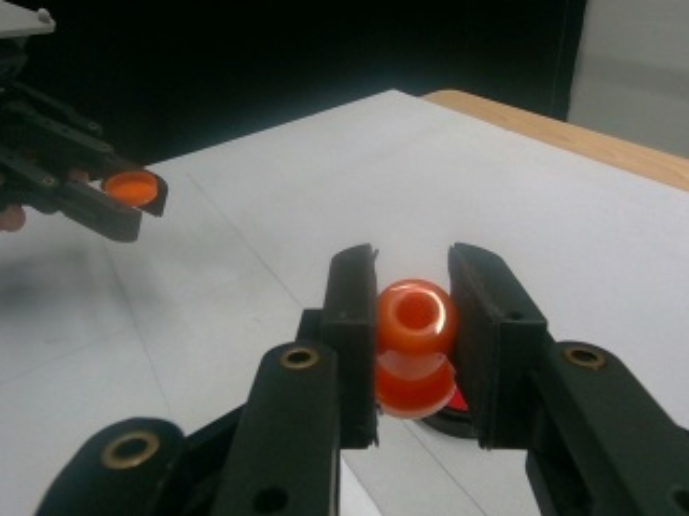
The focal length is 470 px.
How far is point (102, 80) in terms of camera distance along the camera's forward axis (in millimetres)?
548

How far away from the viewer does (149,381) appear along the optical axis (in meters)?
0.27

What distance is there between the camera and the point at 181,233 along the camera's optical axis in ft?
1.27

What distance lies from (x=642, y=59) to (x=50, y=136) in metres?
1.59

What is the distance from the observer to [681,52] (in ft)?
4.15

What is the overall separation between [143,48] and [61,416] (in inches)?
18.69

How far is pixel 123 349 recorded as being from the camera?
11.36 inches

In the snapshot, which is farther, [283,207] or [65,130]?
[283,207]

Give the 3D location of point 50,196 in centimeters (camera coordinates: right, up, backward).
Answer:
(-15.2, 3.2, -25.0)

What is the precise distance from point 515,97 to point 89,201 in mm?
1074

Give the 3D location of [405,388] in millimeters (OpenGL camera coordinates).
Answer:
(12, -26, -94)

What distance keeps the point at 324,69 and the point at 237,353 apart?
60.6 cm

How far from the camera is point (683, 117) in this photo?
1.33m

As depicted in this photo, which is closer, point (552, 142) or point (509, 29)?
point (552, 142)

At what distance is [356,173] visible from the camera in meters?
0.44

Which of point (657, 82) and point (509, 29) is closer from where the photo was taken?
point (509, 29)

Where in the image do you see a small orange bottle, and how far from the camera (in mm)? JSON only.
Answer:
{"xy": [416, 347], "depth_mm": 90}

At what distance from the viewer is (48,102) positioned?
287 mm
